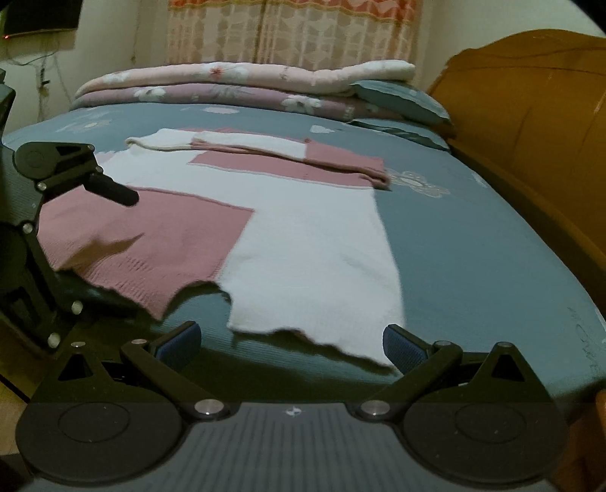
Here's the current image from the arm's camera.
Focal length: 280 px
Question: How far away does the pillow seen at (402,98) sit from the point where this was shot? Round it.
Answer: 93 cm, roughly.

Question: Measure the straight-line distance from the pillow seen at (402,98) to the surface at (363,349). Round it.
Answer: Best guess: 110 cm.

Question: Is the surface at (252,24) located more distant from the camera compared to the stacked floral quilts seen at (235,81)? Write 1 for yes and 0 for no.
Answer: 1

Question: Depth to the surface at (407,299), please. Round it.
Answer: The depth is 22 cm.

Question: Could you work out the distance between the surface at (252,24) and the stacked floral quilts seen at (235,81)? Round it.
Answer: It's about 160 cm.

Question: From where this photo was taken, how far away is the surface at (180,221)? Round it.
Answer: Roughly 26 cm from the viewpoint.

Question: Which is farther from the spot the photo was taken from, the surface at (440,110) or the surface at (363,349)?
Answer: Farther: the surface at (440,110)

